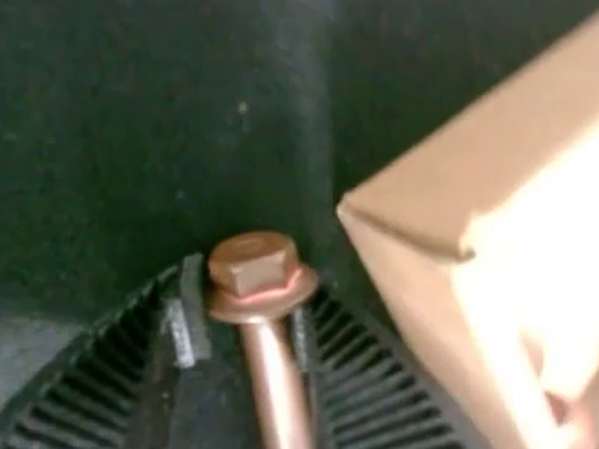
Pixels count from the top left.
**Question:** Report the depth value at the point at (216, 82). Report lengths in centimeters.
**Answer:** It's about 11 cm away.

**Question:** Along the optical axis, what's the offset from the point at (22, 71) to the point at (323, 166) in centimeters?
**Answer:** Approximately 2 cm.

**Question:** Okay, how far behind the point at (88, 58) does the point at (539, 23) sit in centimeters?
**Answer:** Just about 3 cm.

